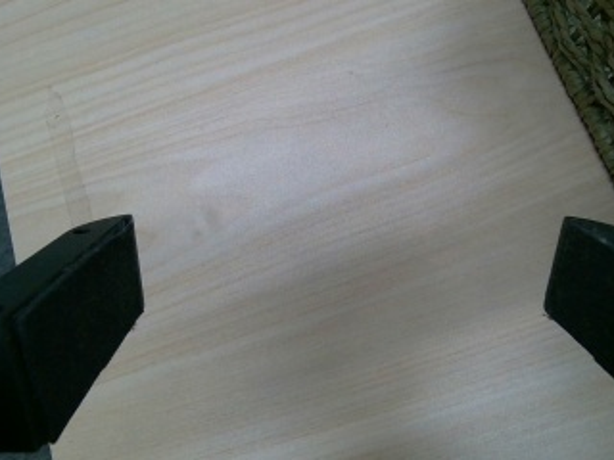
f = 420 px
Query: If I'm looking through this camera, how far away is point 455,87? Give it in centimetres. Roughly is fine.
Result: Around 16 cm.
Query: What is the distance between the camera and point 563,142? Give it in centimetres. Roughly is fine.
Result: Around 16 cm.
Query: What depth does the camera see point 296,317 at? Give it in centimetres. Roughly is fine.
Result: Around 16 cm.
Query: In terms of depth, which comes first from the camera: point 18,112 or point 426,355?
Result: Point 426,355.
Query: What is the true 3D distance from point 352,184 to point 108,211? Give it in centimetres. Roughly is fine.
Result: Around 10 cm.
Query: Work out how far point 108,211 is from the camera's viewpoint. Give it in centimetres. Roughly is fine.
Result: Around 17 cm.
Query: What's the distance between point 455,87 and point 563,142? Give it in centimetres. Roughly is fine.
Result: Around 5 cm.
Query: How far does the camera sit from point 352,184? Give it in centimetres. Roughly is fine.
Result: Around 16 cm.
